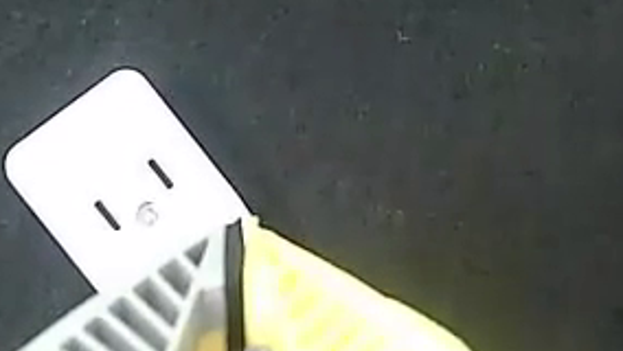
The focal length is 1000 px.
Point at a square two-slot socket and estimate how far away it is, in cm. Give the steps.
Pixel: (106, 161)
Edges: (54, 238), (189, 133)
Apparent span = √((189 - 54)² + (238 - 133)²) = 171 px
Actual span ≈ 3.2 cm
Depth = focal length × actual span / apparent span = 1000 × 3.2 / 171 = 18.7 cm
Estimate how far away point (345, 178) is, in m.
0.201
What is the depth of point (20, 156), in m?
0.192
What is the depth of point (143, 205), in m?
0.190
